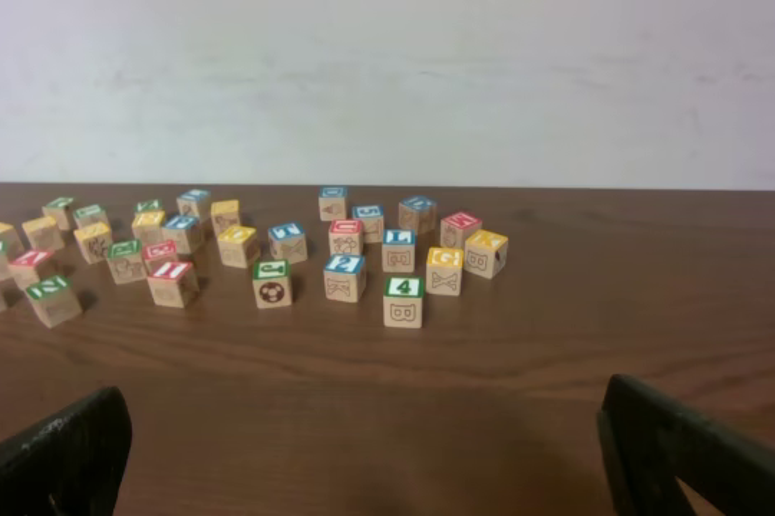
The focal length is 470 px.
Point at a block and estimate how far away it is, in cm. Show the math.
Pixel: (404, 298)
Endpoints: (404, 277), (404, 327)
Span in the image = 327 - 277 = 50 px
Real span ≈ 4.0 cm
Distance from the camera = focal length * real span / span in the image = 470 * 4.0 / 50 = 37.6 cm
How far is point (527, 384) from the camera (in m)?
0.319
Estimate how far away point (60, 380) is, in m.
0.343
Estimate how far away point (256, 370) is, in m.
0.344
